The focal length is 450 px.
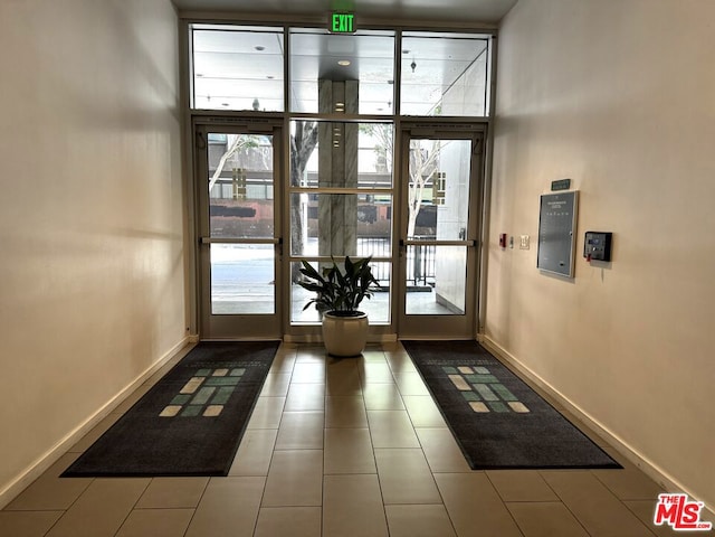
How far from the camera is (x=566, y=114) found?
324 cm

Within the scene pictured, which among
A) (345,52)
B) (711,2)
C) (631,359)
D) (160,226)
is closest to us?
(711,2)

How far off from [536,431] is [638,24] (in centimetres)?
244

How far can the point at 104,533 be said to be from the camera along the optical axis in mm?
1888

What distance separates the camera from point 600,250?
108 inches

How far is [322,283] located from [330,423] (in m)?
1.74

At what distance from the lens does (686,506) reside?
204 cm

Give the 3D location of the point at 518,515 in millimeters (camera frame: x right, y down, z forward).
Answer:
(729, 1113, 2033)

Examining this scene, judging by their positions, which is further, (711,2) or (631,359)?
(631,359)

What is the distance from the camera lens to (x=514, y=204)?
165 inches

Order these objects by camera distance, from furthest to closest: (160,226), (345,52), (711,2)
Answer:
1. (345,52)
2. (160,226)
3. (711,2)

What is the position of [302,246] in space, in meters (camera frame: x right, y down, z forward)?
(-0.60, -0.24, 4.87)

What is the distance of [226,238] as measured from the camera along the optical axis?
479cm

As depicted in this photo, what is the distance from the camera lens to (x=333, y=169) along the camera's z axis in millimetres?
4832

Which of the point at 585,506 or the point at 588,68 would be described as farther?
the point at 588,68

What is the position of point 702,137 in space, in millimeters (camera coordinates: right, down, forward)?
(1568, -597, 2047)

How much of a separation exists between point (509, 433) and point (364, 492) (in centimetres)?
111

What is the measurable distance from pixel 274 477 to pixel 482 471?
1089 mm

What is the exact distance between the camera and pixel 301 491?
2.18 metres

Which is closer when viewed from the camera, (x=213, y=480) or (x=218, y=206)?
(x=213, y=480)

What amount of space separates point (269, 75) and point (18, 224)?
10.4 feet

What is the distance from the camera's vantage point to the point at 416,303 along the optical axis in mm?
5027

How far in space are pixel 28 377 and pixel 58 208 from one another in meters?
0.89
